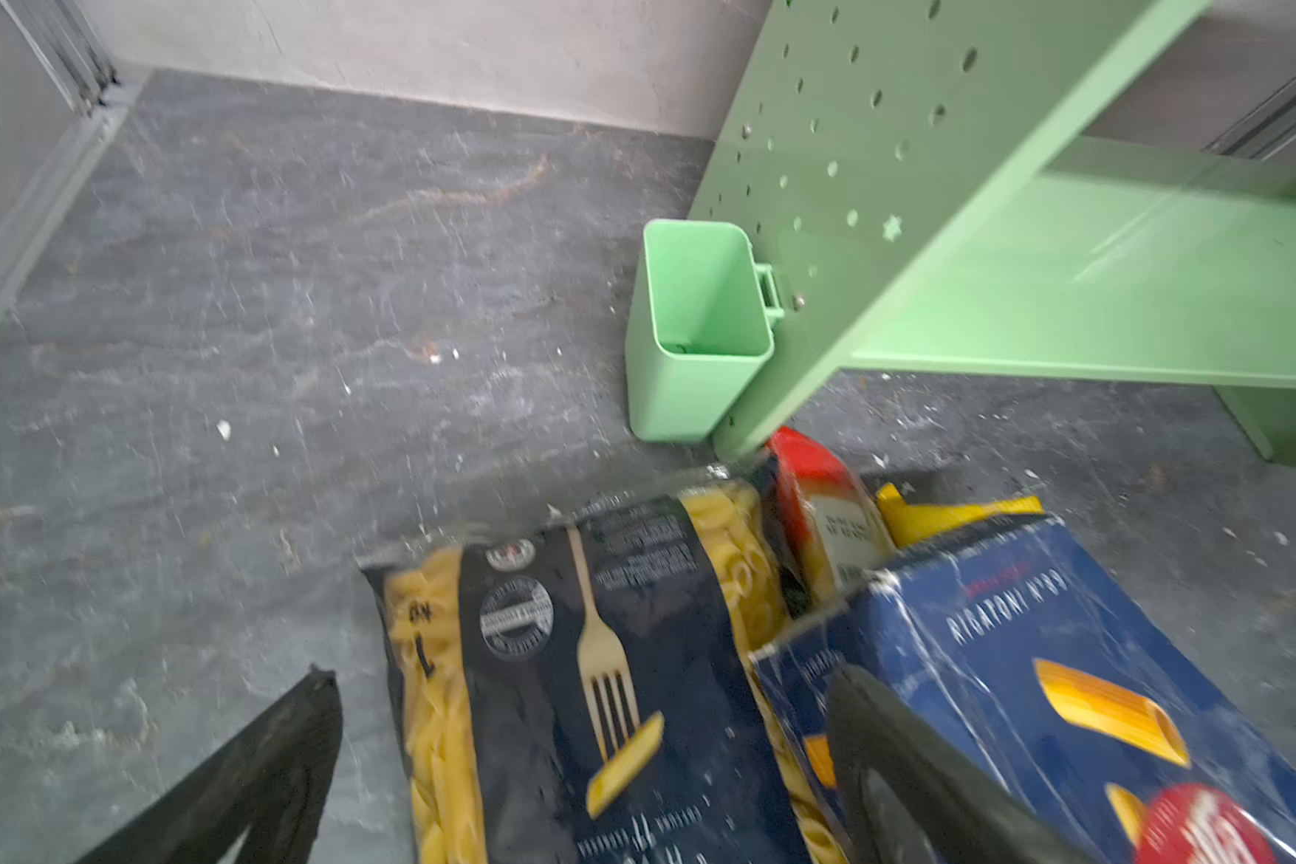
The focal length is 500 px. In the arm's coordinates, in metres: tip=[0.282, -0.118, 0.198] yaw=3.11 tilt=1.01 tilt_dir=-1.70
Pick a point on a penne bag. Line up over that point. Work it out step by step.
Penne bag: at (599, 761)
Spot straight below the gripper: (538, 723)
Error right in the picture ≈ 0.022 m
Error up in the picture ≈ -0.011 m
Picture right, in the arm's axes = (cos(yaw), sin(yaw)) = (cos(3.11), sin(3.11)) = (-1.000, 0.032)
Picture up, in the arm's axes = (-sin(yaw), cos(yaw)) = (-0.032, -1.000)
Move = error right × picture right + error up × picture up = 0.022 × (-1.000, 0.032) + (-0.011) × (-0.032, -1.000) = (-0.022, 0.012) m
Goal = tip + move = (0.282, -0.118) + (-0.022, 0.012) = (0.260, -0.106) m
Length of the move = √((-0.022)² + 0.012²) = 0.025 m
Lined up before the move (within 0.02 m)? 0.025 ≥ 0.02, so no
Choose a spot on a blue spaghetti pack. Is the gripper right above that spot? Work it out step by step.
Blue spaghetti pack: at (993, 625)
Spot straight below the gripper: (538, 723)
Error right in the picture ≈ 0.148 m
Error up in the picture ≈ 0.025 m
Picture right, in the arm's axes = (cos(yaw), sin(yaw)) = (cos(3.11), sin(3.11)) = (-1.000, 0.032)
Picture up, in the arm's axes = (-sin(yaw), cos(yaw)) = (-0.032, -1.000)
Move = error right × picture right + error up × picture up = 0.148 × (-1.000, 0.032) + 0.025 × (-0.032, -1.000) = (-0.149, -0.020) m
Goal = tip + move = (0.282, -0.118) + (-0.149, -0.020) = (0.133, -0.138) m
Length of the move = √((-0.149)² + (-0.020)²) = 0.150 m
Lined up (within 0.02 m)? 0.150 ≥ 0.02, so no
